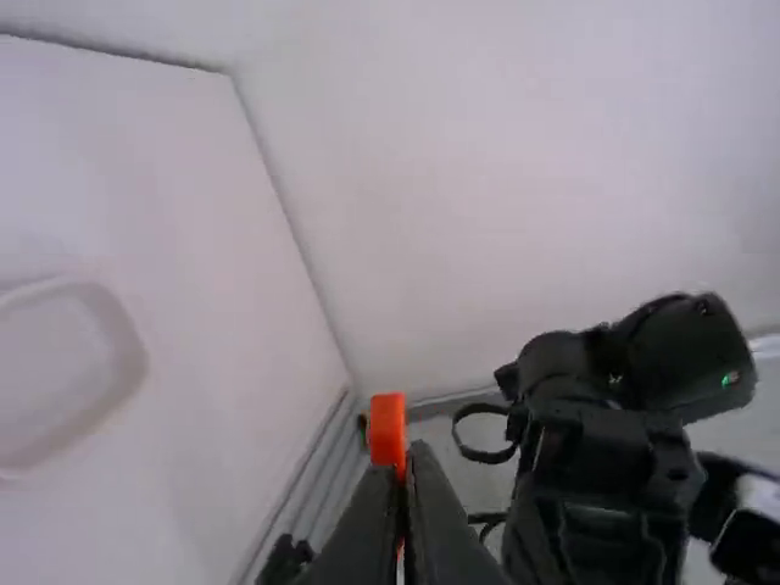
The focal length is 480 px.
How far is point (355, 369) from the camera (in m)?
1.08
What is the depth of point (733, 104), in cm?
76.9
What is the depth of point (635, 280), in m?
0.89
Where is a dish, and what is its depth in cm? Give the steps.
Pixel: (62, 366)
Edges: (73, 276), (73, 444)
Apparent size = 444 - 276 = 168 px
Actual size ≈ 16.1 cm
Depth = focal length · actual size / apparent size = 480 · 16.1 / 168 = 46.0 cm
